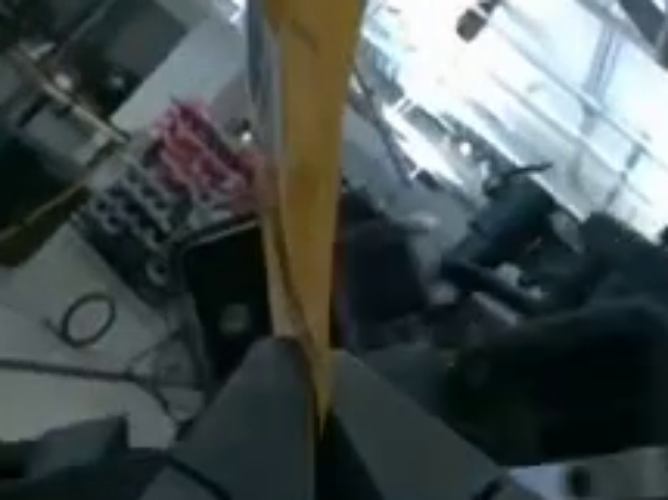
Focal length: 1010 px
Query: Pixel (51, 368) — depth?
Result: 4.085 meters
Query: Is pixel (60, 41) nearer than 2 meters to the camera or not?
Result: No
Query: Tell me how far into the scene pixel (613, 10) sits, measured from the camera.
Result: 4.417 meters
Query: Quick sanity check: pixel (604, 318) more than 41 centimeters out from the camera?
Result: No
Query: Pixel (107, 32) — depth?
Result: 4.781 meters
